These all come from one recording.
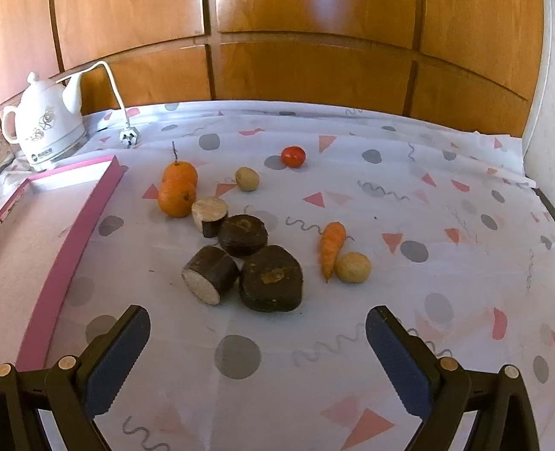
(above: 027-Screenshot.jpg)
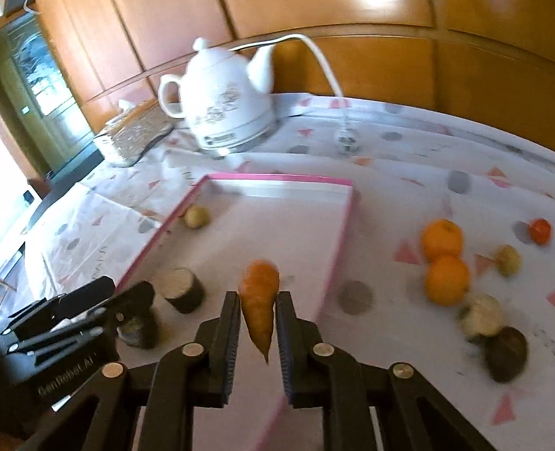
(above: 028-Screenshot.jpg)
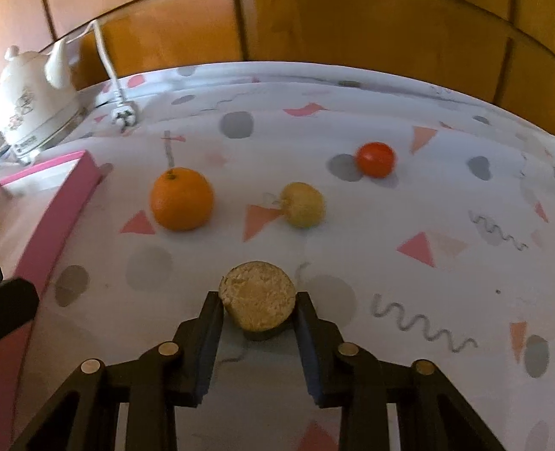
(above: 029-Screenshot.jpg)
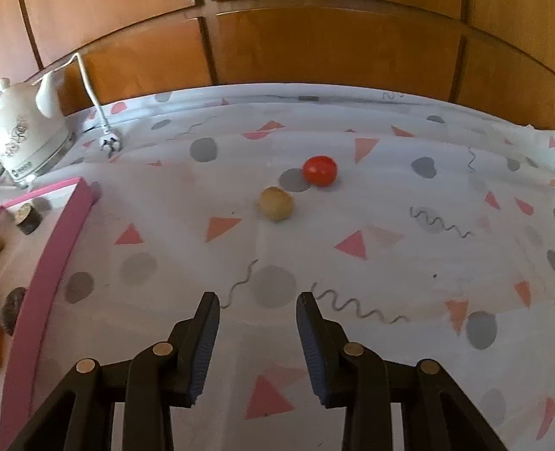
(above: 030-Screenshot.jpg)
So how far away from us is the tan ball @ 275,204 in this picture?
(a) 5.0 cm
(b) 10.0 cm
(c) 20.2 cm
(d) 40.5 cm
(c) 20.2 cm
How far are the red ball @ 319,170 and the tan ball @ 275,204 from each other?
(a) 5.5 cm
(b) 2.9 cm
(a) 5.5 cm
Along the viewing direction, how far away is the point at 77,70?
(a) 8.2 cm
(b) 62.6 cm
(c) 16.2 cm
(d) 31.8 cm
(d) 31.8 cm
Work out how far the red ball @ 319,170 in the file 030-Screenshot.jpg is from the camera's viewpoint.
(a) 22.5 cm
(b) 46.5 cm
(a) 22.5 cm
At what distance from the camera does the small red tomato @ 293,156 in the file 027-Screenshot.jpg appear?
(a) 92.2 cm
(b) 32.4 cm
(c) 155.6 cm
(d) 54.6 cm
(b) 32.4 cm
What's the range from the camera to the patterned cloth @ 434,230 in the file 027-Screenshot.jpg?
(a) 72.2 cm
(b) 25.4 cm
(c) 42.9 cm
(b) 25.4 cm
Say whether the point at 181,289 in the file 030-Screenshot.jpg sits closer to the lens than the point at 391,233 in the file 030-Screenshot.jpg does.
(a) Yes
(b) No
(a) Yes
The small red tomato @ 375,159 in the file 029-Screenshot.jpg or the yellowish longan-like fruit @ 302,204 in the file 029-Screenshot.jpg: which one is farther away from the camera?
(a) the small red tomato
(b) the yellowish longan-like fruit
(a) the small red tomato
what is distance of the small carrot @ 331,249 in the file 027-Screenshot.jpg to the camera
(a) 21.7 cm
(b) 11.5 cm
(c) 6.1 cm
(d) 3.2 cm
(a) 21.7 cm
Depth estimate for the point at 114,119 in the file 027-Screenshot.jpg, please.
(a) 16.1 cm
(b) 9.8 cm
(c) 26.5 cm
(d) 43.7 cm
(d) 43.7 cm
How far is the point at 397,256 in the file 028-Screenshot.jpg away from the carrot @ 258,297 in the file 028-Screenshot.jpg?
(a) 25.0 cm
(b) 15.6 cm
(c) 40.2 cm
(b) 15.6 cm
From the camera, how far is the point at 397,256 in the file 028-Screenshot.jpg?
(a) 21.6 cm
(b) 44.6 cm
(a) 21.6 cm
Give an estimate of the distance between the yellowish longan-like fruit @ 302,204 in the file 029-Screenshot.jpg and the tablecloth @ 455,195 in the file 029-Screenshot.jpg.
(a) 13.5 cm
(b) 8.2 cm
(a) 13.5 cm
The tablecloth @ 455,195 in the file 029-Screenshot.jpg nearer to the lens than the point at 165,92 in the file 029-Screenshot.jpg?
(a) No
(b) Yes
(b) Yes
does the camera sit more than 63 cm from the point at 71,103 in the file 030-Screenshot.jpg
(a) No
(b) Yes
(a) No
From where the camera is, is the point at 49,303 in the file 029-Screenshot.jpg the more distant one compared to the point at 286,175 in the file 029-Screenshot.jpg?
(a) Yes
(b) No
(b) No
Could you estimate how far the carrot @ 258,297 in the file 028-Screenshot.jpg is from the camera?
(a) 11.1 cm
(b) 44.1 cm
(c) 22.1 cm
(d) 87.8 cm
(a) 11.1 cm
